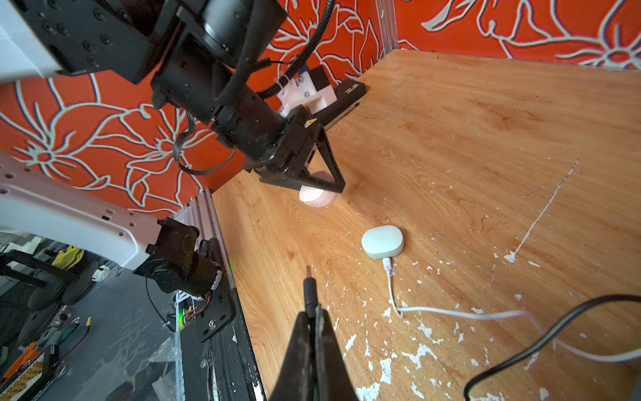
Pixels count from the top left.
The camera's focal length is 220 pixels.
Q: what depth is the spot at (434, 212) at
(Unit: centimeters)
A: 35.0 centimeters
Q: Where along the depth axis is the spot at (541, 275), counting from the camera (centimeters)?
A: 25.5 centimeters
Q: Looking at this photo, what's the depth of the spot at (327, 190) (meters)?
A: 0.293 meters
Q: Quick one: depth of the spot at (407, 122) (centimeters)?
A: 49.8 centimeters
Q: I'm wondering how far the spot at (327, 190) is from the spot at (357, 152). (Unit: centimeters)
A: 24.0 centimeters
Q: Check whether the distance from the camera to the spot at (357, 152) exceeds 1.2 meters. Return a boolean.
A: False
